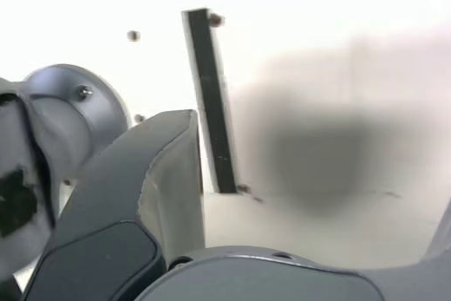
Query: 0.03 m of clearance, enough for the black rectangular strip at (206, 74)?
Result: Yes
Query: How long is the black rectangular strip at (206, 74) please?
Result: 0.148 m
